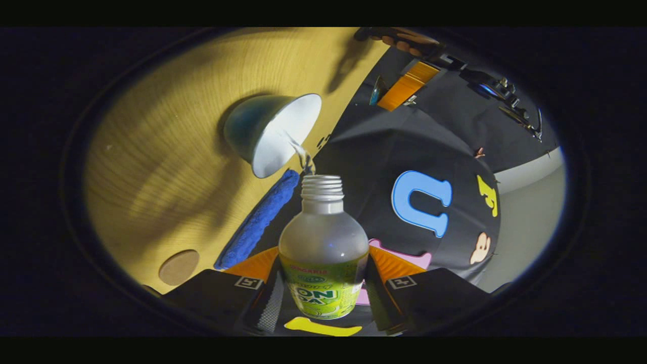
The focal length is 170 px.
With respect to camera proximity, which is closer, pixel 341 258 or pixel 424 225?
pixel 341 258

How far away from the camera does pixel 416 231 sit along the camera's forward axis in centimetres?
49.5

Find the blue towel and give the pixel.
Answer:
(257, 223)

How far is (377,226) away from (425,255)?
0.24 m

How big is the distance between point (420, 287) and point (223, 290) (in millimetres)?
109

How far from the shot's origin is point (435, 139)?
21.67 inches

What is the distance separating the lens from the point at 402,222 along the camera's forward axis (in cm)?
50.6

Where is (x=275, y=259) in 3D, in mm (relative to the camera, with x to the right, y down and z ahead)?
(-37, 63, 108)

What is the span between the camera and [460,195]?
20.51 inches

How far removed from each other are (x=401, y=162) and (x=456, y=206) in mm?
330

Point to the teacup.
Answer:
[271,134]

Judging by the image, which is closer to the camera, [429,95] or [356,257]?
[356,257]

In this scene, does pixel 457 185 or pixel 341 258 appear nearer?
pixel 341 258

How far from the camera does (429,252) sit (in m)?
0.49

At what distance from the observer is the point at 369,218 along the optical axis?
1.757 ft

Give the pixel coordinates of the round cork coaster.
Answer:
(178,266)

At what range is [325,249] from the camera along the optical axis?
0.09 metres

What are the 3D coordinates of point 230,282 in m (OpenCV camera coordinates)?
(-0.055, 0.064, 0.066)

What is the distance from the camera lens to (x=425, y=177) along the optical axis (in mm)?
553

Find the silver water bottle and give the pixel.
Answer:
[323,252]

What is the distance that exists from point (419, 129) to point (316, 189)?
0.67 m
